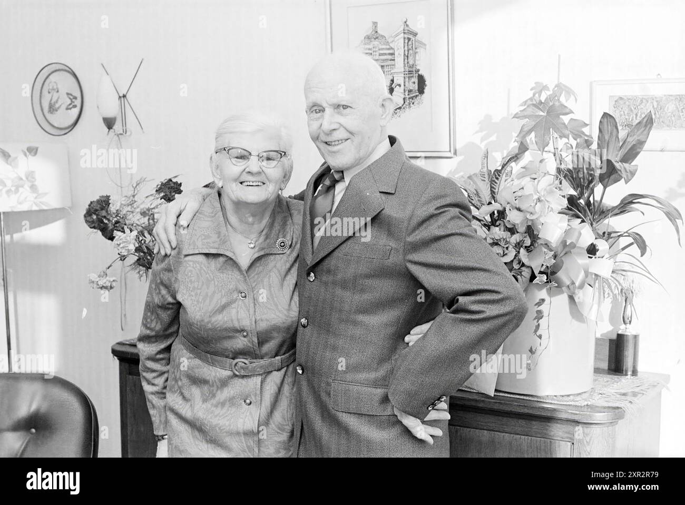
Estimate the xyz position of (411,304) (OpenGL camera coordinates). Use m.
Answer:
(0.14, -0.11, -1.47)

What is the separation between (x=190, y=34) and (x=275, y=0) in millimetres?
385

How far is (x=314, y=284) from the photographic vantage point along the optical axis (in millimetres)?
1521

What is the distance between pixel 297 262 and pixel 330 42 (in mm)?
1083

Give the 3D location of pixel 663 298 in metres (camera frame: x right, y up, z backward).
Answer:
(0.94, -0.13, -2.09)

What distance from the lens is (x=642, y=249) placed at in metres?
1.80

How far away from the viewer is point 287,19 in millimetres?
2541

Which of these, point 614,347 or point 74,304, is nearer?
point 614,347

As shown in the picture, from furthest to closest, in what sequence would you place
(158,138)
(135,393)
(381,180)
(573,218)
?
(158,138) → (135,393) → (573,218) → (381,180)

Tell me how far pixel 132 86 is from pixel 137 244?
3.02 feet

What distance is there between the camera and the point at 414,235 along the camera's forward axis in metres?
1.40

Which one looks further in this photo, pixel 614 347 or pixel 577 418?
pixel 614 347

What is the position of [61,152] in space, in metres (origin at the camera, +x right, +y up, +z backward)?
(-1.14, 0.40, -2.89)

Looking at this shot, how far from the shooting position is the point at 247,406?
63.4 inches

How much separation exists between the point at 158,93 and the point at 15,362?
4.48 ft

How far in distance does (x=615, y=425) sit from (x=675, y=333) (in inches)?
20.9

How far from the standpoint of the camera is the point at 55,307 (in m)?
3.17

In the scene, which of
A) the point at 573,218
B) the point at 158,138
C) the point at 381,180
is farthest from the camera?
the point at 158,138

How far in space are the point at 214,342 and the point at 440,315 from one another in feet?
1.73

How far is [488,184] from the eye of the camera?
1.78 m

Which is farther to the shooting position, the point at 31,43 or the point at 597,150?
the point at 31,43

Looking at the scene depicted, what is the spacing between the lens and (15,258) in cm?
321

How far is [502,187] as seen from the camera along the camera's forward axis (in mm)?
1715
